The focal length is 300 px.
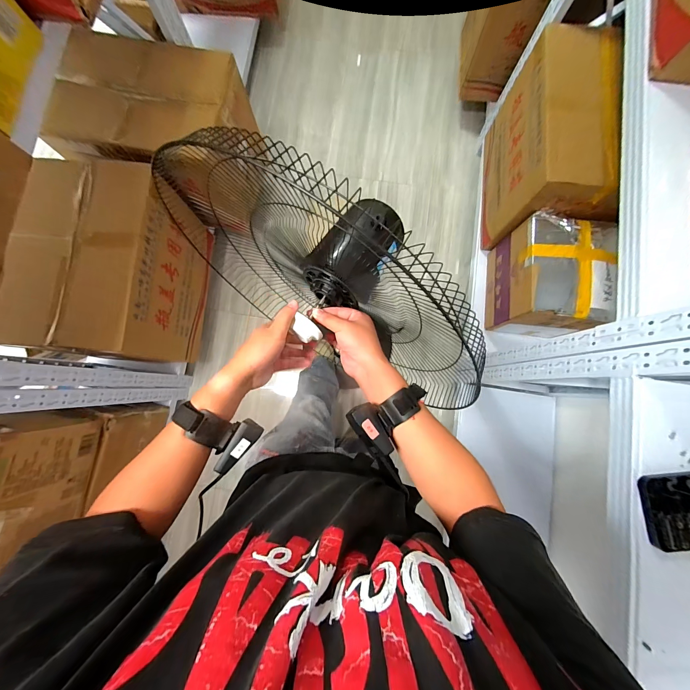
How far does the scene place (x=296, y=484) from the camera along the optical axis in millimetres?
407

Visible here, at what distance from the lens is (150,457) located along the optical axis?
0.336m

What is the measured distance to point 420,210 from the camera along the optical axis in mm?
1458

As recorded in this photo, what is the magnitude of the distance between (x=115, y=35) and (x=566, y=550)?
2425 millimetres

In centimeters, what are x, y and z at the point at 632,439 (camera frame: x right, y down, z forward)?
(48.6, 16.0, 51.4)

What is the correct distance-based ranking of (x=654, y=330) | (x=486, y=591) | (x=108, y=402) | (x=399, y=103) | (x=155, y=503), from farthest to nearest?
(x=399, y=103), (x=108, y=402), (x=654, y=330), (x=155, y=503), (x=486, y=591)

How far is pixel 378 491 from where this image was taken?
394 mm

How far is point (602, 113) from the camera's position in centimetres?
91.9

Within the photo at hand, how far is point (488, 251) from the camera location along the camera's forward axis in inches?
52.19

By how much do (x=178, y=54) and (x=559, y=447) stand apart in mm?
1984

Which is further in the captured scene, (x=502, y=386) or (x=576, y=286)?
(x=502, y=386)

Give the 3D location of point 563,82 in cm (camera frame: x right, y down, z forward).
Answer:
(67.2, -80.9, 93.6)

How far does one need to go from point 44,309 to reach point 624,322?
5.440 feet

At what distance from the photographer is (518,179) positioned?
108.2cm

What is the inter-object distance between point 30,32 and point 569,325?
159.2cm

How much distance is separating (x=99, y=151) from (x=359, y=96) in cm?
134.3

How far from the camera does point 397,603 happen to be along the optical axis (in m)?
0.215

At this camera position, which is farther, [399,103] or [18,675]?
[399,103]

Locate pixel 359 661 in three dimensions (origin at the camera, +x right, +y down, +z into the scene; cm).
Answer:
(0.9, 19.0, 18.3)

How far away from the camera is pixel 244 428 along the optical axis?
15.25 inches

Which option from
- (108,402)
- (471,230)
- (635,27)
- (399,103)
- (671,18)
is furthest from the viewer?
(399,103)

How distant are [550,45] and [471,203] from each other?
61.4 centimetres
